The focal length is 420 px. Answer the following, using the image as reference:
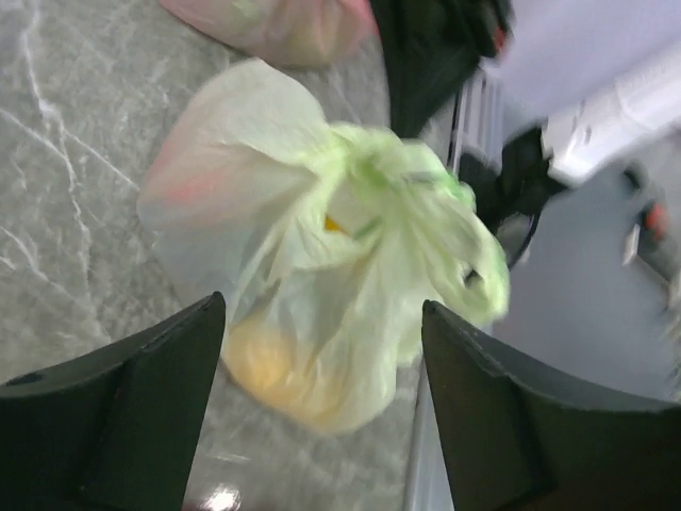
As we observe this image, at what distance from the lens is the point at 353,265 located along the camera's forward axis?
29.7cm

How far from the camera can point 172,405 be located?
0.345 feet

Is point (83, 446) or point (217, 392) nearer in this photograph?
point (83, 446)

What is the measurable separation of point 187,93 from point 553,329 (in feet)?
1.851

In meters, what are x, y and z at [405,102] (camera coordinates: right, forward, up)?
(0.043, 0.265, 0.099)

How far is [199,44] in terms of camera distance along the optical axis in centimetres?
46.3

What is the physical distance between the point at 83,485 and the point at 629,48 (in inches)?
32.81

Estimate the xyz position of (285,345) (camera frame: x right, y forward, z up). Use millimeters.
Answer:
(-40, 310, -65)

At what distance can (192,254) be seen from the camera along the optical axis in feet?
1.081

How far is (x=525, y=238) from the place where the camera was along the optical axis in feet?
2.013

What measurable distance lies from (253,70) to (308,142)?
69mm

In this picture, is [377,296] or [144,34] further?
[144,34]

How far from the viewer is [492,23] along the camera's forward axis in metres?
0.241

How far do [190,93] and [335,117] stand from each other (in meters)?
0.176

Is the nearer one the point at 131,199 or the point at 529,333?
the point at 131,199

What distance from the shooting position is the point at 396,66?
0.836 feet

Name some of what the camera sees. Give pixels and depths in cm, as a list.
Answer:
- bag [319,245]: 28.9 cm
- knot [394,170]: 24.9 cm

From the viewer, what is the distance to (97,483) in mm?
74
